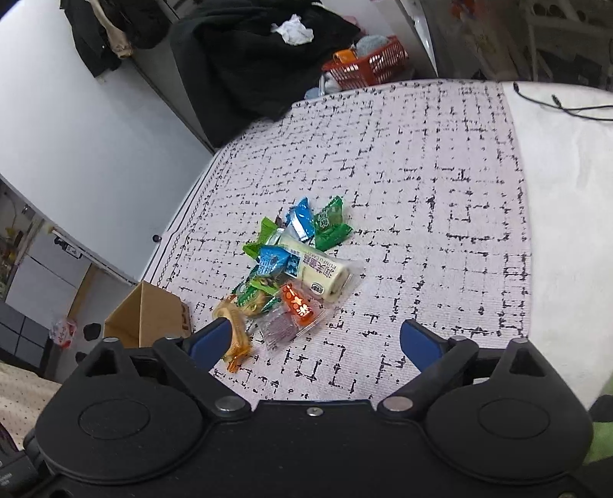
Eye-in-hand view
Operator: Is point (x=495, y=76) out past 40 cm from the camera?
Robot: yes
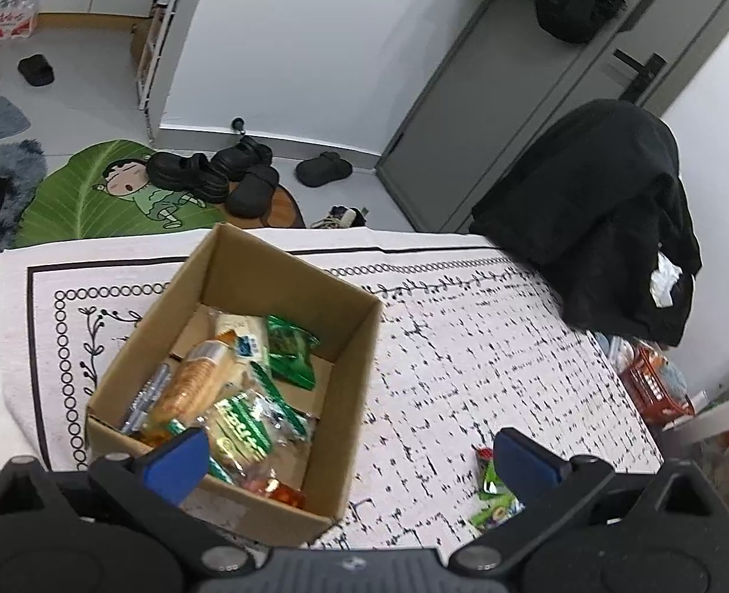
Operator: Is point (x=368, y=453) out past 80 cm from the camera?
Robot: no
